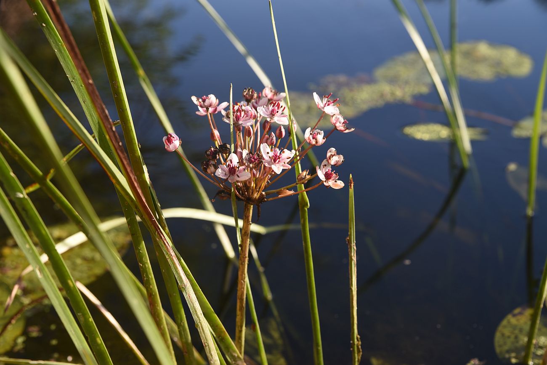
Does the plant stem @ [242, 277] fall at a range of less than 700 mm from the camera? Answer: yes
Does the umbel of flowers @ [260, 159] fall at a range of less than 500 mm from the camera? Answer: yes
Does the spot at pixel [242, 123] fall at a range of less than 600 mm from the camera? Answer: yes
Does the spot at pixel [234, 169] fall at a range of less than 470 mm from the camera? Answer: yes
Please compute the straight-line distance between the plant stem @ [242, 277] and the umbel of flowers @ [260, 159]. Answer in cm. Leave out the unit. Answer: 7.2
